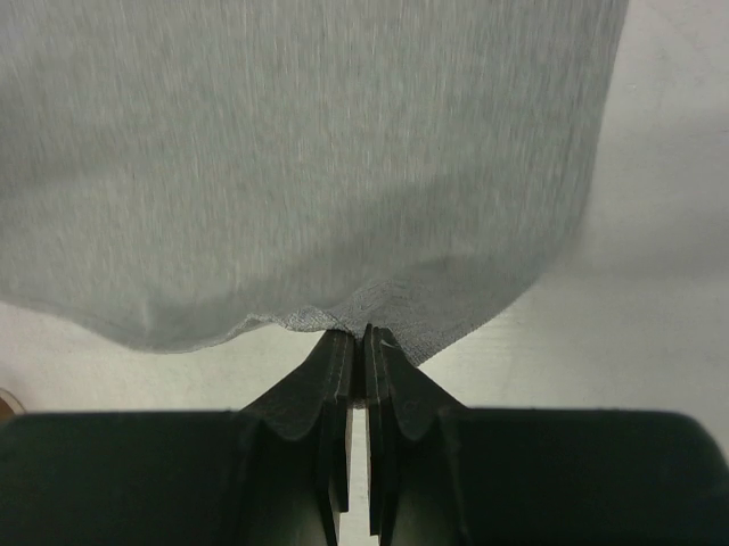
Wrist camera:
Checking: how far is the point at (533, 142) from my camera right now?
(A) 89 millimeters (B) 20 millimeters (C) 187 millimeters (D) 42 millimeters
=> C
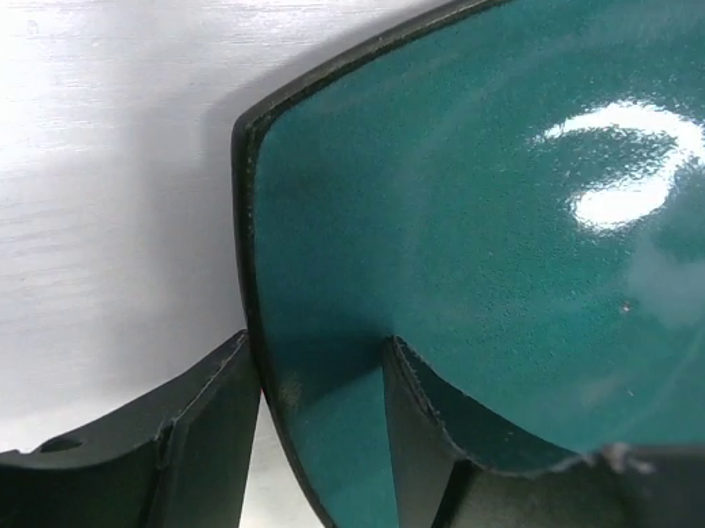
Checking: how far is the point at (105, 448) from my camera right now?
(A) 47 millimeters (B) 70 millimeters
=> B
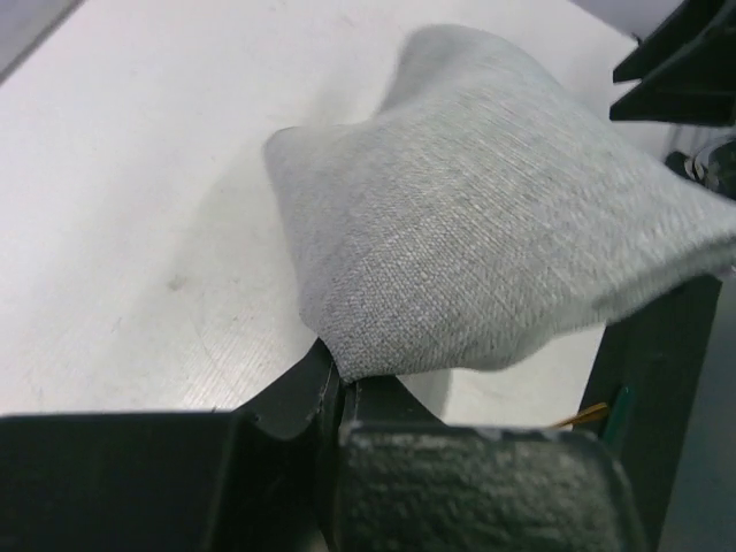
Checking: how far is the point at (74, 110) from my camera right now?
(A) 454 millimeters (B) 1777 millimeters (C) 898 millimeters
=> A
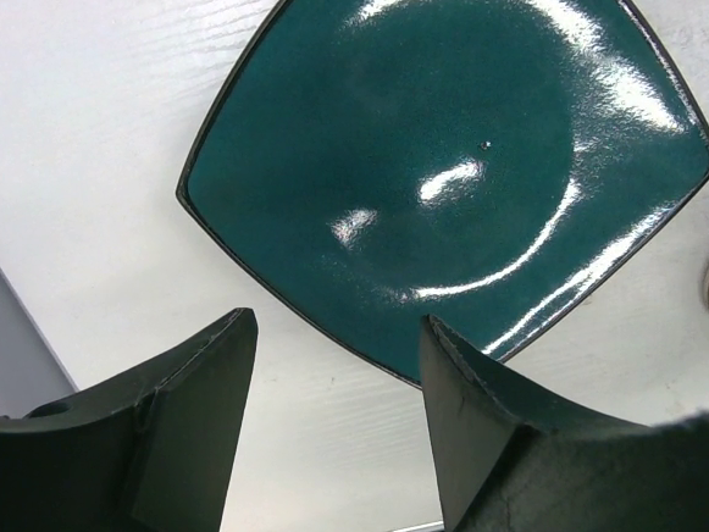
Checking: how far is the point at (563, 175) from my camera right now?
(A) 441 millimeters (B) 207 millimeters
=> B
